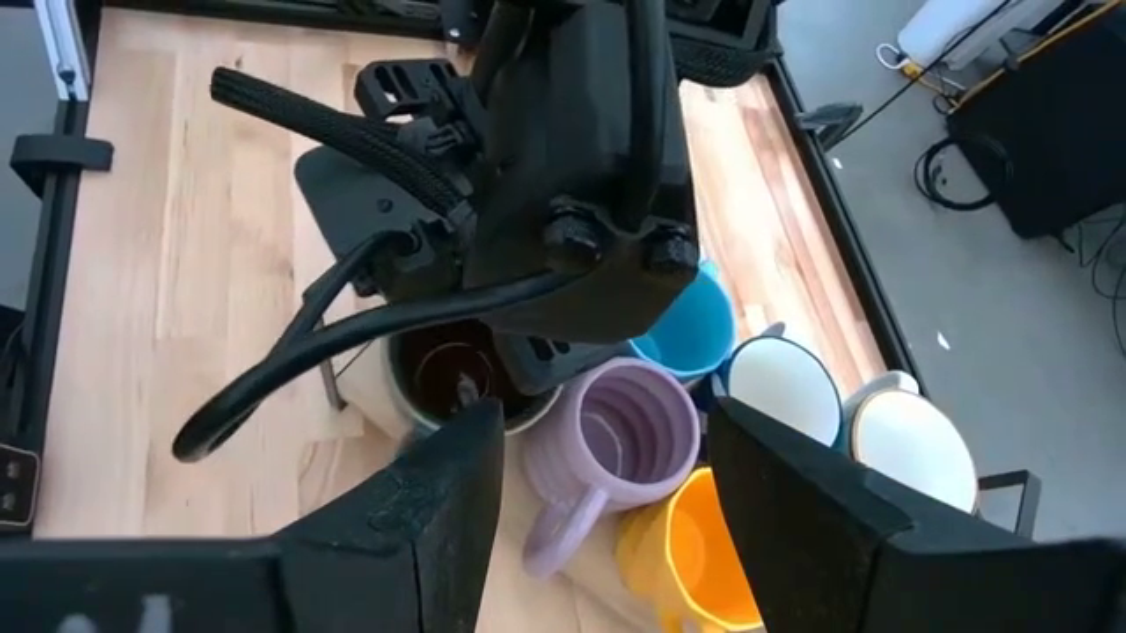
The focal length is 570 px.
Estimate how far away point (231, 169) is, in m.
0.483
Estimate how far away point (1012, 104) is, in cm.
206.6
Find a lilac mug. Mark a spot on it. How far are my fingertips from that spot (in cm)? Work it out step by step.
Where the fingertips would meet: pixel (613, 417), depth ≈ 10.9 cm
Lilac mug: pixel (611, 445), depth ≈ 39.6 cm
Ahead = object depth − fingertip depth = 39.6 − 10.9 = 28.7 cm
Right of the fingertips ≈ 2.7 cm
Down from the fingertips ≈ 6.9 cm
Distance = √(ahead² + right² + down²) = √(28.7² + 2.7² + 6.9²) = 29.6 cm
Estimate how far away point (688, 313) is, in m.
0.427
